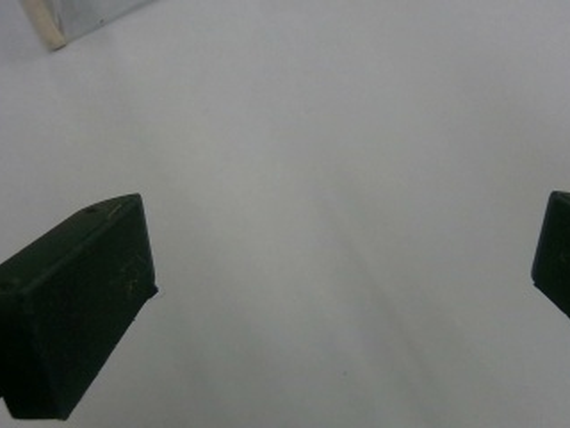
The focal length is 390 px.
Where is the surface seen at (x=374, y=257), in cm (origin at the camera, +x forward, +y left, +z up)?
(19.1, -4.5, -2.2)

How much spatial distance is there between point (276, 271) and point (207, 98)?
109mm

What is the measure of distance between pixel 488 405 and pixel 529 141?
0.447 ft

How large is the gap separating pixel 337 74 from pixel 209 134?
82 millimetres

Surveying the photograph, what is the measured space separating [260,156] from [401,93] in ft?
0.287

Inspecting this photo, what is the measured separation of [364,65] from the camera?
0.224 meters

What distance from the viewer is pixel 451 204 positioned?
0.639ft

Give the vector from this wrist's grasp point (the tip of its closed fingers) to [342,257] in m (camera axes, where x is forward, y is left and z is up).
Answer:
(0.082, -0.012, -0.015)

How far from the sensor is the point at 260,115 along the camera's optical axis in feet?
0.725

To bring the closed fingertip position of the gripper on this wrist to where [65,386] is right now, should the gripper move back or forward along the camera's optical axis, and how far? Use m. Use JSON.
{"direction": "back", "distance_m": 0.048}

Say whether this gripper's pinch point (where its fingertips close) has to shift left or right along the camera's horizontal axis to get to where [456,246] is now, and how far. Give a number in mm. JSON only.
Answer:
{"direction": "right", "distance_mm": 69}

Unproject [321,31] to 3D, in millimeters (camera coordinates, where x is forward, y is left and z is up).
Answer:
(233, -23, 111)

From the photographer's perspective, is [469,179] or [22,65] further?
[22,65]

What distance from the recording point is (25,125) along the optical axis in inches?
9.23

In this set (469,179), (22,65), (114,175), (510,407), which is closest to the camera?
(510,407)

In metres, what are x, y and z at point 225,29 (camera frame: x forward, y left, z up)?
(0.241, 0.036, 0.114)

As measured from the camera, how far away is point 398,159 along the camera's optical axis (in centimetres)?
20.5

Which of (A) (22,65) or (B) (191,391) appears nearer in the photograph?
(B) (191,391)

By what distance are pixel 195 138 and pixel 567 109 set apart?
8.20 inches

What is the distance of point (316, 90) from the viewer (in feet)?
0.729

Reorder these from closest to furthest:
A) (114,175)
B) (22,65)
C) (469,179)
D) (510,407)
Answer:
(510,407), (469,179), (114,175), (22,65)

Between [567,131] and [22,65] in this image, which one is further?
[22,65]

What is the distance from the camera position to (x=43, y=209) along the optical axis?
0.218m

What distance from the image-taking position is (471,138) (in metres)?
0.204

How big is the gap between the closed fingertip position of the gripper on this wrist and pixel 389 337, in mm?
92

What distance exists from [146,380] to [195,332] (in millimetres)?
30

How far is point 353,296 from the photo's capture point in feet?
0.613
